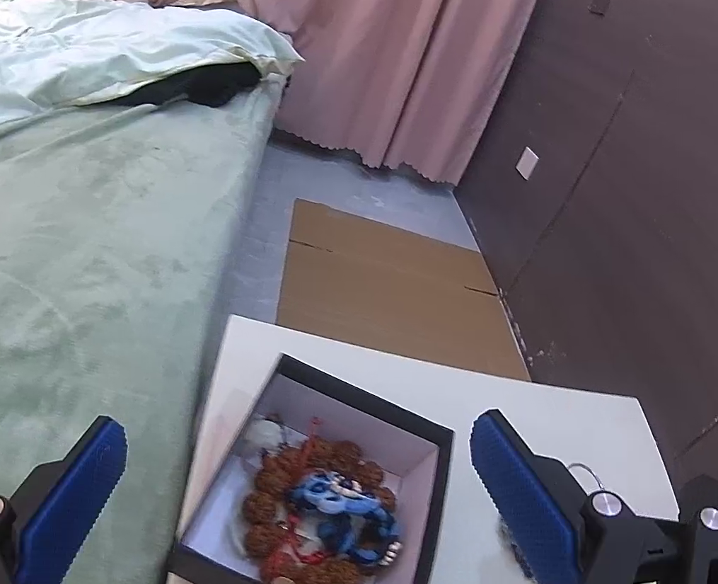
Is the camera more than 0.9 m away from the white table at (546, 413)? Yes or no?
No
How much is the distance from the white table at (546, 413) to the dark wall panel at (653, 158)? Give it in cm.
82.5 cm
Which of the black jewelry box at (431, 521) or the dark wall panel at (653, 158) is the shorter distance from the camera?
The black jewelry box
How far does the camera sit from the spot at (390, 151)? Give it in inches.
65.9 in
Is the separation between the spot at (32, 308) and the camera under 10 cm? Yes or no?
No
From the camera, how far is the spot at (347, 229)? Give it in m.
1.365 m
